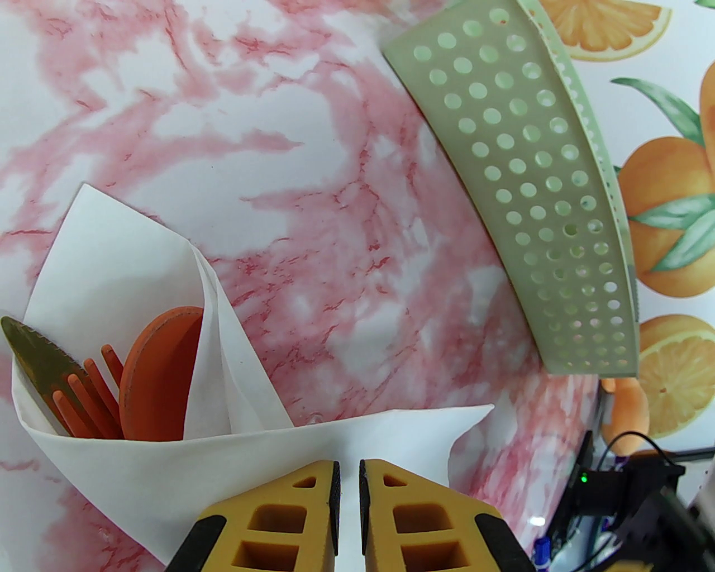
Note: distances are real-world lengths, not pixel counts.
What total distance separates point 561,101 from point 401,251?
0.105m

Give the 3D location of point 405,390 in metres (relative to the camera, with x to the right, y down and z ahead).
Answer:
(0.023, 0.041, 0.148)

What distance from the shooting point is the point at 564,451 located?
0.321 m

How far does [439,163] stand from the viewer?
19.2cm

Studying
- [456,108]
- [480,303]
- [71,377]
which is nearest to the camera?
[71,377]

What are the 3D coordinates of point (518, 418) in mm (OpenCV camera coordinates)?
(117, 90, 228)

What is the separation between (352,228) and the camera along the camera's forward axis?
0.139 metres

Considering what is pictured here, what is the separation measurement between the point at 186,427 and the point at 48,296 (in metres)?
0.047

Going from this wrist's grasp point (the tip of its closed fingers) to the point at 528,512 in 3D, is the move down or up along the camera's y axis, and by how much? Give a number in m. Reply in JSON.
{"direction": "down", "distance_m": 0.142}

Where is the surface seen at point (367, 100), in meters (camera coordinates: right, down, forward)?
(0.009, -0.085, 0.157)

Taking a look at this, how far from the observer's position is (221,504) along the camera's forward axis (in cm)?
6.5

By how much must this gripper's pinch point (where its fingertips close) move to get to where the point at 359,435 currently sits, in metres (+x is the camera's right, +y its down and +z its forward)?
(0.008, -0.005, 0.006)

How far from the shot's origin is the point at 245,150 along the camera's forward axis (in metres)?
0.110

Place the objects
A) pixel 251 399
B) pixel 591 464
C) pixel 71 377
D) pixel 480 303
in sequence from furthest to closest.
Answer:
pixel 591 464
pixel 480 303
pixel 251 399
pixel 71 377

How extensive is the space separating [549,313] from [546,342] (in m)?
0.032

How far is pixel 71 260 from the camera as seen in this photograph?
71 mm

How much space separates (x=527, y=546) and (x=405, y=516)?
295 mm

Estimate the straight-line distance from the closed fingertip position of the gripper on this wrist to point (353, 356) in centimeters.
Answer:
4.5

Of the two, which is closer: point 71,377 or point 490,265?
point 71,377

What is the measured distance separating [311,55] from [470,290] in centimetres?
14.1

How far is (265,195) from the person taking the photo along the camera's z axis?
11.4cm

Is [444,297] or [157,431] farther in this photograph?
[444,297]

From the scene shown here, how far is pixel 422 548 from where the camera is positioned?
55 mm

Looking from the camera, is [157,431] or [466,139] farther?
[466,139]

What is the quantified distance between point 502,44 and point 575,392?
0.371 m

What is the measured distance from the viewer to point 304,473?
0.080 metres

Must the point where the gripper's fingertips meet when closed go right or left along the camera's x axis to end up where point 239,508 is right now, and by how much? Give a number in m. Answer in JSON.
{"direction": "left", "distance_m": 0.017}
